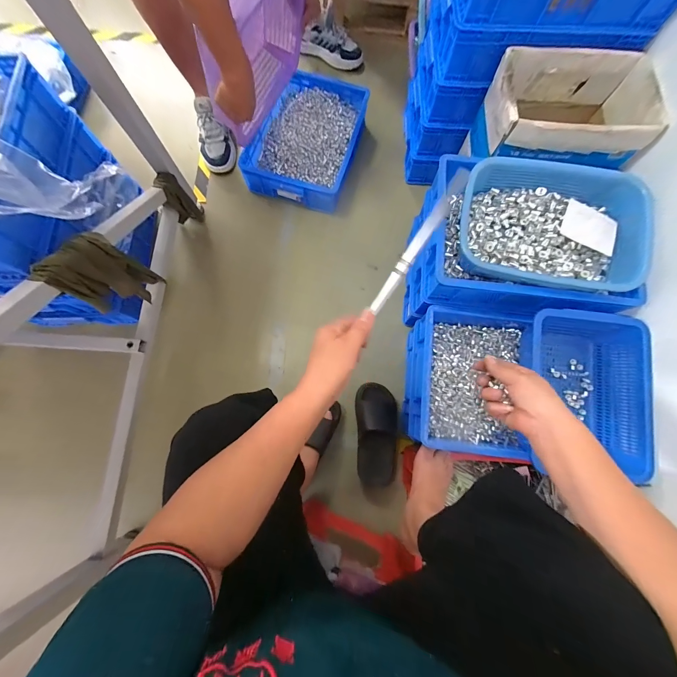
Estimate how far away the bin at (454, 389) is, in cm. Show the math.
Endpoints: (465, 311), (465, 454)
Real span ~ 33.1 cm
Apparent span = 454 - 311 = 143 px
Focal length ~ 290 px
Depth = focal length * real span / apparent span = 290 * 33.1 / 143 = 67.1 cm
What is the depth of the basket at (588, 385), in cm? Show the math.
Endpoints: (635, 319), (636, 485)
Real span ~ 35.0 cm
Apparent span = sqrt((636 - 635)**2 + (485 - 319)**2) = 166 px
Depth = focal length * real span / apparent span = 290 * 35.0 / 166 = 61.1 cm
